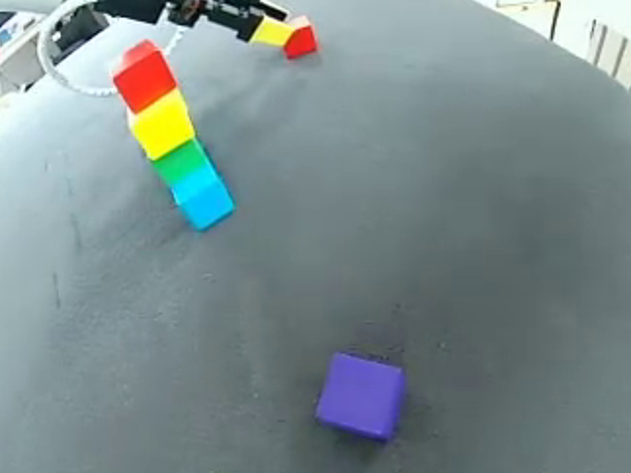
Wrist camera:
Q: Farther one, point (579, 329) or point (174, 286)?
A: It would be point (174, 286).
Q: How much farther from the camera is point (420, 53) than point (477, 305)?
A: About 14.3cm further away.
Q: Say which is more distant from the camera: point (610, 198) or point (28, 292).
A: Point (28, 292) is deeper.
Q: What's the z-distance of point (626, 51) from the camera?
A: Close to 46.7cm.
